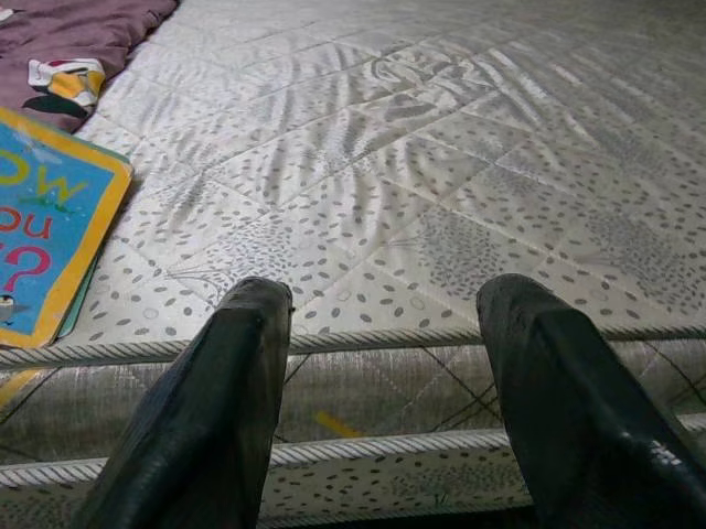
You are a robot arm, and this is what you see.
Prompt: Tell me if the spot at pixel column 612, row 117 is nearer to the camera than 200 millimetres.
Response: no

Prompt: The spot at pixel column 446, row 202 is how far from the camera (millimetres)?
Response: 385 millimetres

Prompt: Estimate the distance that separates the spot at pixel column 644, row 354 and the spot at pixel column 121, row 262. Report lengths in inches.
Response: 14.0 inches

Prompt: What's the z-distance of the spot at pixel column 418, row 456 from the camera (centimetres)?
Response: 29.3 centimetres

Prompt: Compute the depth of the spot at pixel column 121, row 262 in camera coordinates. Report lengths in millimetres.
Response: 318 millimetres

